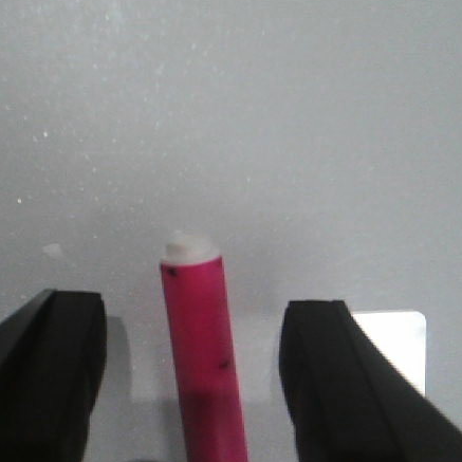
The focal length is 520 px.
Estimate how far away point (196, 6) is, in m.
0.139
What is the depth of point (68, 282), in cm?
13.9
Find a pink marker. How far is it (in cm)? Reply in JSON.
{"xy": [193, 280], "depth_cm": 12.6}
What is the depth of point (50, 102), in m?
0.137
